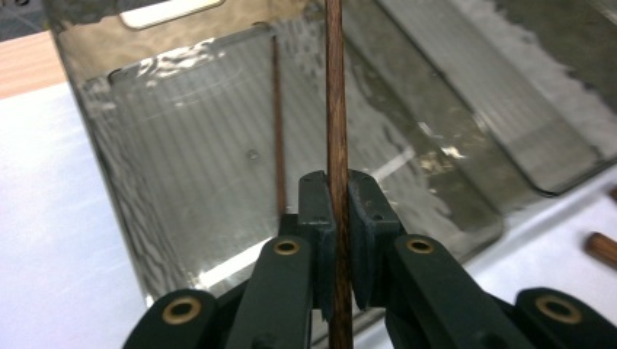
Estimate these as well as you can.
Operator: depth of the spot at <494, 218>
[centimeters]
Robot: Roughly 22.8 cm from the viewpoint.
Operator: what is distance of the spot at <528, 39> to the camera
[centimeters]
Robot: 27.6 cm, roughly.
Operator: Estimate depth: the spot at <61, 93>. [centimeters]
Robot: Maybe 24.8 cm.
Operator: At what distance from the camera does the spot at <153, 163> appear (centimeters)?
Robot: It's roughly 22.8 cm from the lens.
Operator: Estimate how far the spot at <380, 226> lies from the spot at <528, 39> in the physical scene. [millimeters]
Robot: About 298 mm apart.
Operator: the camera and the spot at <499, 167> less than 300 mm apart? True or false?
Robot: true
